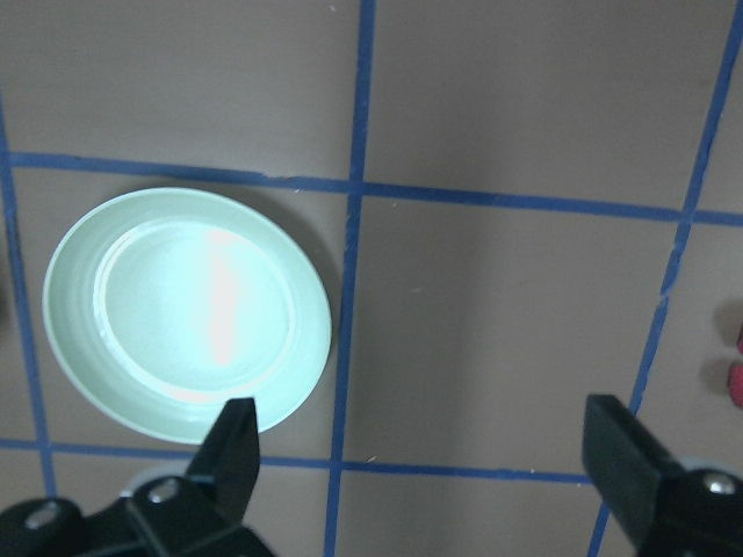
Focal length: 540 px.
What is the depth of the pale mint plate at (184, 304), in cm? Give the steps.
True size: about 19.5 cm
Edges: (43, 315), (329, 315)
Size in the image = 329 - 43 = 286 px
Distance from the camera = focal length * true size / size in the image = 540 * 19.5 / 286 = 36.8 cm
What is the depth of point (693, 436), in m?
0.456
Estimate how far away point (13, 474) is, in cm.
45.0
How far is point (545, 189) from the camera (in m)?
0.383
